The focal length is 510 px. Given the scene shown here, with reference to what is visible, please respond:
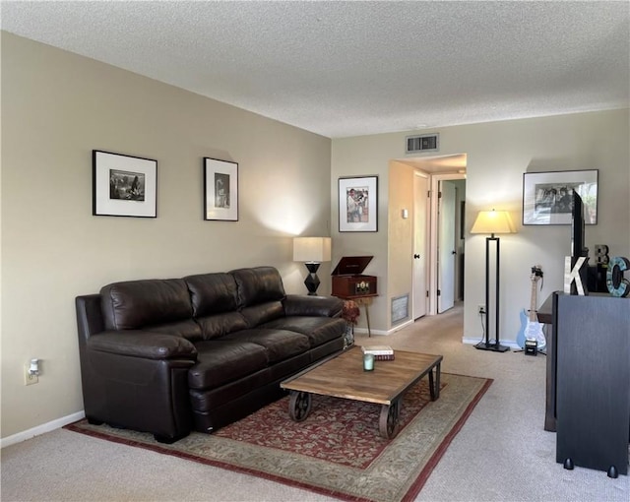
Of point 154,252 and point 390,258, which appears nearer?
point 154,252

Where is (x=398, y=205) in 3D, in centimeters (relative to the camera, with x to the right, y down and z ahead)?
(106, -58, 647)

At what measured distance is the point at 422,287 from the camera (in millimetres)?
7461

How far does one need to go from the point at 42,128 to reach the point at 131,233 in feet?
3.06

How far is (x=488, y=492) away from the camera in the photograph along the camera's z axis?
7.91 ft

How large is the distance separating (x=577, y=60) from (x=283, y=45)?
2049 mm

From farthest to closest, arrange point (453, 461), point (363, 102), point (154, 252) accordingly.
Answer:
point (363, 102) → point (154, 252) → point (453, 461)

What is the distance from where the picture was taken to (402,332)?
6371mm

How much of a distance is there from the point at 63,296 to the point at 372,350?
214 cm

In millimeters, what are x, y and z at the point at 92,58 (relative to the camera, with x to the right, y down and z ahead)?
(-1523, -1315, 3477)

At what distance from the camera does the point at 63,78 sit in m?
3.32

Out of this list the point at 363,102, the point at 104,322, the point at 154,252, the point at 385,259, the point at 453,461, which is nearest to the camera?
the point at 453,461

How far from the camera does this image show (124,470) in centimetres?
267

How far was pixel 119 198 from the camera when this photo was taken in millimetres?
3660

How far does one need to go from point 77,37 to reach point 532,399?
3.95 meters

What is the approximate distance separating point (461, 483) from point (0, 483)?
7.55 feet

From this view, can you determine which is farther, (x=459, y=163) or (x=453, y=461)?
(x=459, y=163)

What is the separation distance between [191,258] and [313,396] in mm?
1560

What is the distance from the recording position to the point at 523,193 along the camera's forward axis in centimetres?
536

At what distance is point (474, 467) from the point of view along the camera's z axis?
8.79 feet

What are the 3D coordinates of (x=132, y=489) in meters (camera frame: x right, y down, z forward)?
(-0.89, 1.16, 2.47)

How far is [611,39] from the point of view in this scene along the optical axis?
3172 mm

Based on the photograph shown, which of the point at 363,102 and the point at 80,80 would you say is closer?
the point at 80,80
